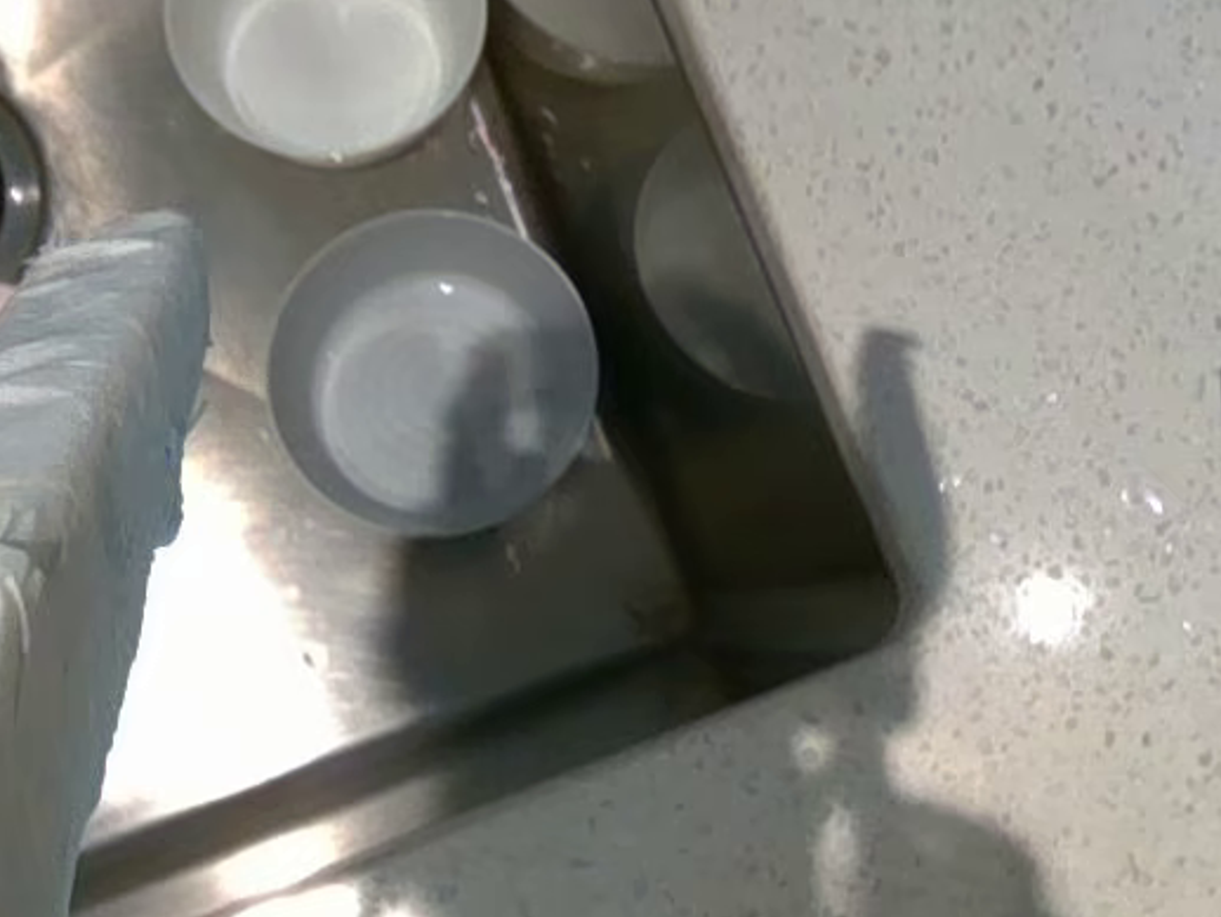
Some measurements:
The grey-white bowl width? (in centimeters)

13.4

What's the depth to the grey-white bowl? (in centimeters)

62.4

